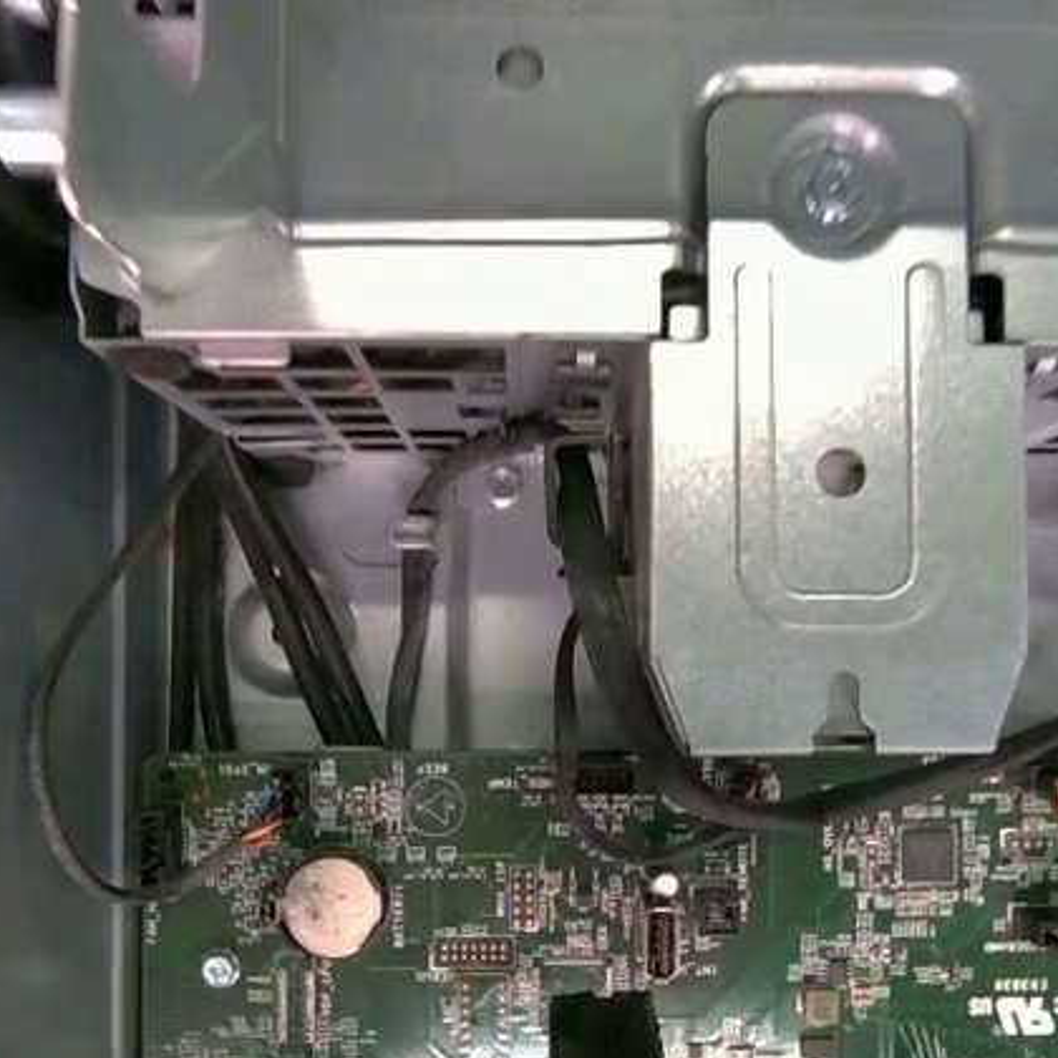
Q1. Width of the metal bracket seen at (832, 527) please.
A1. ~0.048 m

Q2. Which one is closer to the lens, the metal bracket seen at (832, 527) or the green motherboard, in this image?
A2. The metal bracket

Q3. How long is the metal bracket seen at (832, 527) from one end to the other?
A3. ~0.085 m

